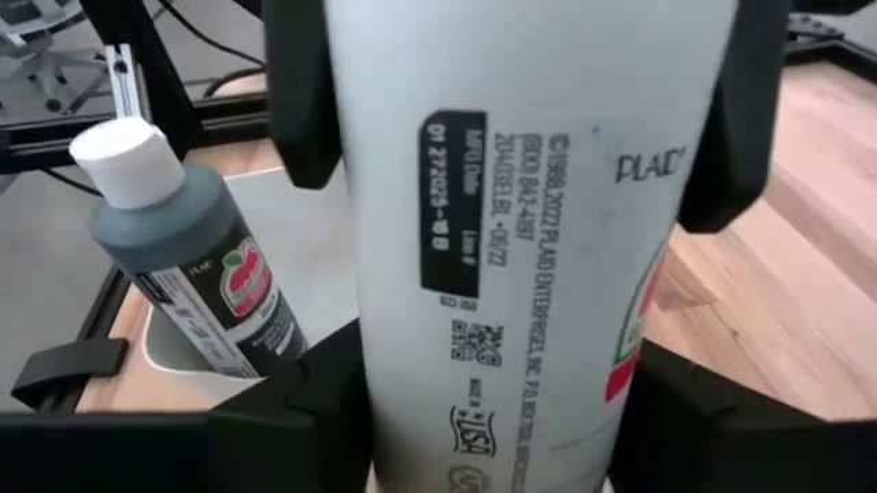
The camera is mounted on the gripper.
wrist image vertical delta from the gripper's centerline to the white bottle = 5.4 cm up
